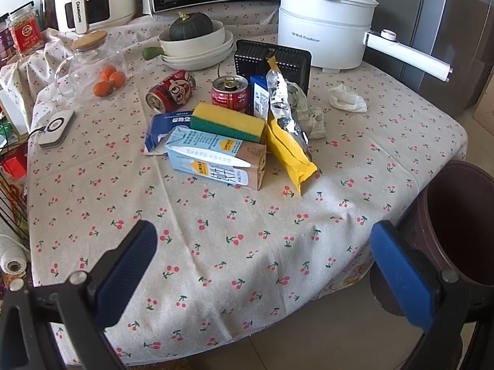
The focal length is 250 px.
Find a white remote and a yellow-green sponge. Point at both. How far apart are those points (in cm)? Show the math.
White remote: at (52, 137), depth ≈ 33.8 cm
Yellow-green sponge: at (210, 118), depth ≈ 29.6 cm
Offset in the image plane ≈ 31.4 cm
Depth offset = 33.8 − 29.6 = 4.2 cm
Distance = √(offset in the image plane² + depth offset²) = √(31.4² + 4.2²) = 31.7 cm
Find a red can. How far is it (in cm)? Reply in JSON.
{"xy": [174, 90], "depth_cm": 39.9}
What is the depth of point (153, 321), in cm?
18.4
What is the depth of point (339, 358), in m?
0.379
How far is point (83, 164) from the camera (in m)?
0.319
